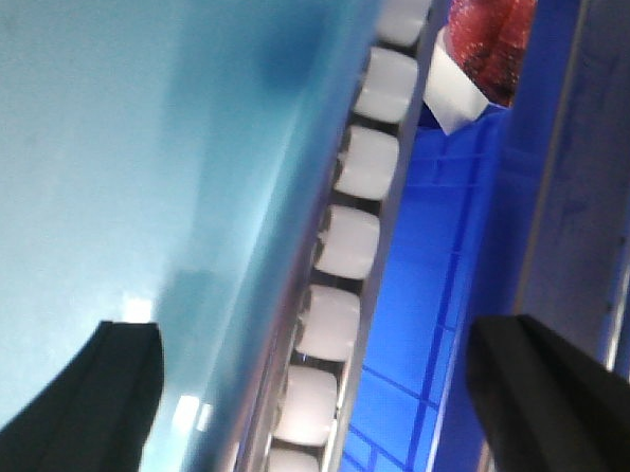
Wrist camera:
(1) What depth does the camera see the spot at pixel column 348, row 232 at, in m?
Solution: about 0.217 m
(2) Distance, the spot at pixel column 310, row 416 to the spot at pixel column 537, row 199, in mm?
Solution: about 133 mm
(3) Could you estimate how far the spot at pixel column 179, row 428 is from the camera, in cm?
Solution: about 23.7 cm
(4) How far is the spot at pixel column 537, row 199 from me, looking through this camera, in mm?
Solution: about 225 mm
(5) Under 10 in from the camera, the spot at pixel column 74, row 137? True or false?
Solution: true
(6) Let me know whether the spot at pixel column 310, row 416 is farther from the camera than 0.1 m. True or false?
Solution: true
